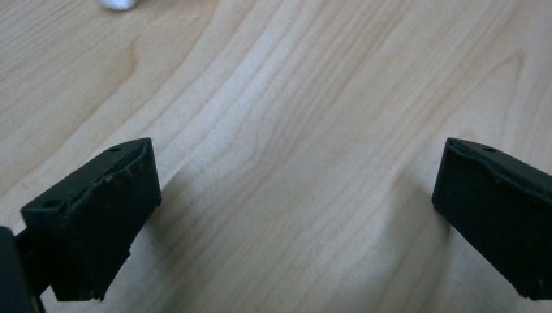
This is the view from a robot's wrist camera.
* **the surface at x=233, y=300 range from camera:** 8 centimetres.
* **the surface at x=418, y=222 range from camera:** 9 centimetres.
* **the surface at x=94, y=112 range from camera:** 11 centimetres.
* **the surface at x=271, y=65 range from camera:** 12 centimetres.
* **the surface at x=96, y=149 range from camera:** 10 centimetres.
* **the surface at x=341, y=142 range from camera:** 10 centimetres.
